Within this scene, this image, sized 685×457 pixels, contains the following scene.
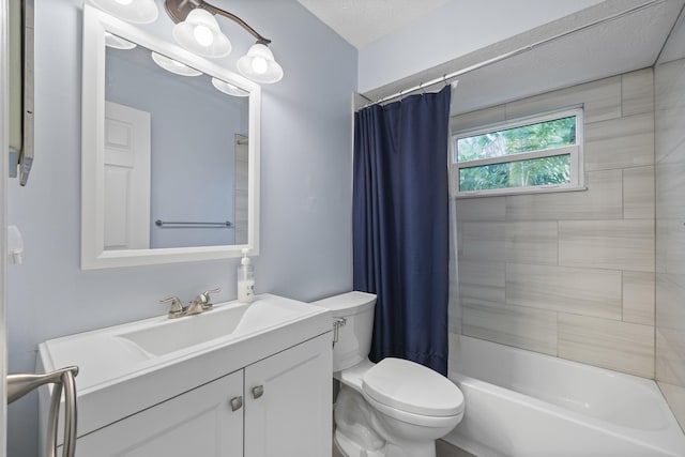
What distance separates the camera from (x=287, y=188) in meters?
1.57

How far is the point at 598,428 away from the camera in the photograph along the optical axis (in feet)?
3.81

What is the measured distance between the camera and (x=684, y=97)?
1.19 m

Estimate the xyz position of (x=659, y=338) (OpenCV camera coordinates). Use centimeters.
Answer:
(165, 57, 152)

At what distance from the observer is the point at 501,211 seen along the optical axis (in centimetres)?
211

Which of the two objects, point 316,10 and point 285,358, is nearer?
point 285,358

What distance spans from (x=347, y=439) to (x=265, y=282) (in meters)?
0.96

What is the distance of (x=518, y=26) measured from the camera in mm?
1371

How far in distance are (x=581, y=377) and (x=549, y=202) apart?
3.54 feet

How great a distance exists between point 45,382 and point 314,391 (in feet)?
2.95

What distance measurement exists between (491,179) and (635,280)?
3.28ft

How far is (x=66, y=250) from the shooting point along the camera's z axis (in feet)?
2.97

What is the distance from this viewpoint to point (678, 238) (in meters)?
1.27

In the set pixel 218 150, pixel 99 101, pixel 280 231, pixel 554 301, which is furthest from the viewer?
pixel 554 301

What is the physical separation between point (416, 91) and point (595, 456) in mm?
1985

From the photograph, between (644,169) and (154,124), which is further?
(644,169)

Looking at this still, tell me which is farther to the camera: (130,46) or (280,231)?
(280,231)

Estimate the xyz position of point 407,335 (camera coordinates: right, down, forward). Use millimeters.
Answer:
(379, 626, 1710)

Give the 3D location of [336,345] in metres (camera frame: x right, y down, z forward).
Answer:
(-0.03, 0.62, 1.55)

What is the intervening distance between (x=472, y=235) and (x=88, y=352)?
7.35 feet

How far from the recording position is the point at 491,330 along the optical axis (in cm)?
214

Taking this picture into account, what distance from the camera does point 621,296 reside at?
1.70 meters

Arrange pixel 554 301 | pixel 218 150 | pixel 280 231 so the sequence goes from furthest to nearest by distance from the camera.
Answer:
pixel 554 301, pixel 280 231, pixel 218 150
